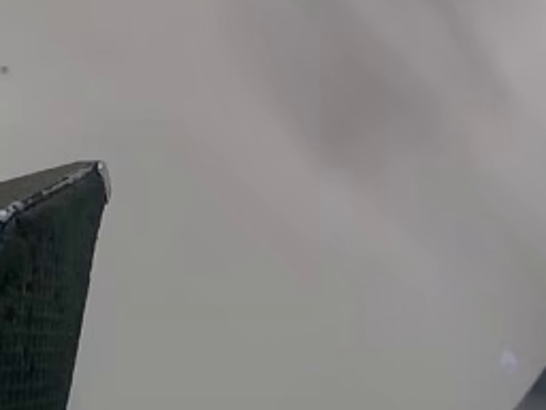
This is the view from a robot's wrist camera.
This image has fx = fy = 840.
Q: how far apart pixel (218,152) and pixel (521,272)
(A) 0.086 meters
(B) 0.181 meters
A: (A)
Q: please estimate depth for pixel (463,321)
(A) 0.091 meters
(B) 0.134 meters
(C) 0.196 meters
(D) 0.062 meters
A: (C)
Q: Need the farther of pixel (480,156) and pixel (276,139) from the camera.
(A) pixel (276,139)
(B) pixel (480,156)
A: (B)
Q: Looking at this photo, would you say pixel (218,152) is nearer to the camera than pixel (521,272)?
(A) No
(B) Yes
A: (B)
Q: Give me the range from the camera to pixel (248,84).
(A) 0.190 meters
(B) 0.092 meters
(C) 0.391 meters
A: (A)
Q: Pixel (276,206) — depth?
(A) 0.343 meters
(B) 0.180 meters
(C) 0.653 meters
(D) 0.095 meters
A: (B)
